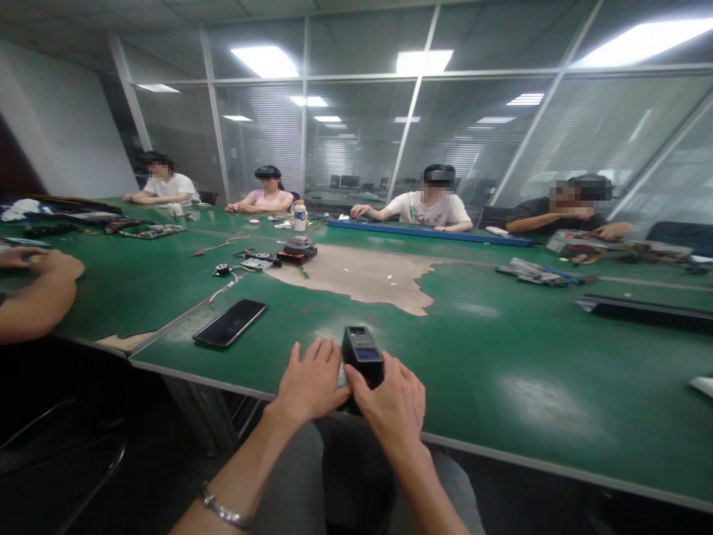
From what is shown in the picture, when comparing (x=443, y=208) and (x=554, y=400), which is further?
(x=443, y=208)

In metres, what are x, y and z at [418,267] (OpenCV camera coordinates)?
(0.236, -0.002, 0.952)

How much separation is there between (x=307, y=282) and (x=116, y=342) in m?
0.46

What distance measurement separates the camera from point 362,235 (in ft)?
4.80

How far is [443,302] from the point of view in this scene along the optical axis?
702 mm

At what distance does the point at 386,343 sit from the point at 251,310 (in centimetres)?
30.9

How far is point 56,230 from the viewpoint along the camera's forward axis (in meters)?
0.94

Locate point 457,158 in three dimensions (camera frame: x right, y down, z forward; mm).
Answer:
(2795, -4076, 7071)

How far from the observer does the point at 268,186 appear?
2.09m

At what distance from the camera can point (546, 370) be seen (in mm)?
488

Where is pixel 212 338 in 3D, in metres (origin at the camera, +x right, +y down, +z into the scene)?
(-0.274, 0.179, 0.400)

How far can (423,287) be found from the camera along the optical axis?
778 mm

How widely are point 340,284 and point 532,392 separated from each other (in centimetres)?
47.8

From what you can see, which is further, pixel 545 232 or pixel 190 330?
pixel 545 232

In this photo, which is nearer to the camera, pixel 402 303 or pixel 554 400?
pixel 554 400

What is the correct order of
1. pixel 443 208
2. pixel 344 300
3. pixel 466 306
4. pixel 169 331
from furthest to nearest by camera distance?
pixel 443 208
pixel 466 306
pixel 344 300
pixel 169 331

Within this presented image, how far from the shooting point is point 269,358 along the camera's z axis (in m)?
0.38

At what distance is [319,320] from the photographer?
0.51 m

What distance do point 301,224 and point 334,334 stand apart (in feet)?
3.22

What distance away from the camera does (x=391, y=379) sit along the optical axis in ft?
1.10

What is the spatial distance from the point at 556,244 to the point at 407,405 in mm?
1595

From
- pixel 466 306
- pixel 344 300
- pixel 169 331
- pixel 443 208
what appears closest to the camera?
pixel 169 331

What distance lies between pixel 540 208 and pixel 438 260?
4.855 ft
